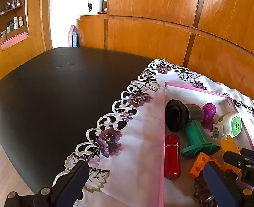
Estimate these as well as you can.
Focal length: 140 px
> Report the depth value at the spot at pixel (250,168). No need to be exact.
88 mm
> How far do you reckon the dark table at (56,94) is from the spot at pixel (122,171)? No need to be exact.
280 mm
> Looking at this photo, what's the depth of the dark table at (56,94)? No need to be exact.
352 mm
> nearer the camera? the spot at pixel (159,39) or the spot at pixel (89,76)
The spot at pixel (89,76)
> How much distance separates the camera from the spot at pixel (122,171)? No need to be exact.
190 mm
